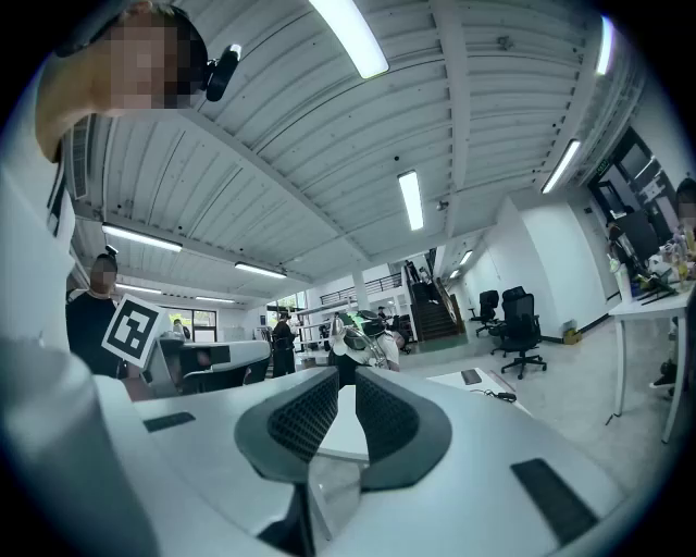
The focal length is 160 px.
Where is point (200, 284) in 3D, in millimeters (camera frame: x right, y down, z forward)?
(-3857, -63, 3523)

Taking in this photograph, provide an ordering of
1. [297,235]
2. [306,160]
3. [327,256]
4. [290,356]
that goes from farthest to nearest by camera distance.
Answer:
[327,256] → [297,235] → [290,356] → [306,160]

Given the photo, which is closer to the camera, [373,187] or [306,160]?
[306,160]

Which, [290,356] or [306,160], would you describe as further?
[290,356]

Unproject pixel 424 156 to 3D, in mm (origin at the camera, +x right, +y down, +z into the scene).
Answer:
(974, -1631, 1624)

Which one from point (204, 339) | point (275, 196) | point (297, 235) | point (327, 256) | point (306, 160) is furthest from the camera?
point (204, 339)

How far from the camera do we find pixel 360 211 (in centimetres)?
253.6

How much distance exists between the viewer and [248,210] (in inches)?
78.92

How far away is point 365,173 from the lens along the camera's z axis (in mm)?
1836

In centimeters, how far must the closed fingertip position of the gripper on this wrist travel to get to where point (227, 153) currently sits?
197.0

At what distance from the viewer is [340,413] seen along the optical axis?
26.38 inches

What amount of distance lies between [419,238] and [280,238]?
10.180 ft

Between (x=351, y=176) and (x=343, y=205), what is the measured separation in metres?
0.512

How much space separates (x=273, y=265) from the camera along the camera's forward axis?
3707mm

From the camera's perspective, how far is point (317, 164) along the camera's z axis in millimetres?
1614

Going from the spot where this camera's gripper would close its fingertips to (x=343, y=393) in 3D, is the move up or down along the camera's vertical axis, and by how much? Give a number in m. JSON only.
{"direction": "down", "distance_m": 0.588}

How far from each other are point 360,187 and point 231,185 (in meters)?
1.658

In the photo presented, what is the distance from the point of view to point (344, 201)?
89.51 inches

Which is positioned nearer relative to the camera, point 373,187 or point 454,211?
point 373,187

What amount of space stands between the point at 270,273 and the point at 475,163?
13.217 feet

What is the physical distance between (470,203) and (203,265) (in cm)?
556.9

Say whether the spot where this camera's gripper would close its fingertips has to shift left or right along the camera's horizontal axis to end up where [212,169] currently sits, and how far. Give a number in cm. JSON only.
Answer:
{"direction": "left", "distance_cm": 145.3}

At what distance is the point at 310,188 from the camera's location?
1927 millimetres

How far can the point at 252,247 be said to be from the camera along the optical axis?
9.374 ft

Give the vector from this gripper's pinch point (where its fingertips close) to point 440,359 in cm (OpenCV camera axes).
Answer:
(212.9, 158.2, 313.0)

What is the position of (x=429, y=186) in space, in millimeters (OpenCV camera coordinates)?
(1259, -1532, 2136)

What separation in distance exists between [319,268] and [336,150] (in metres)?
3.093
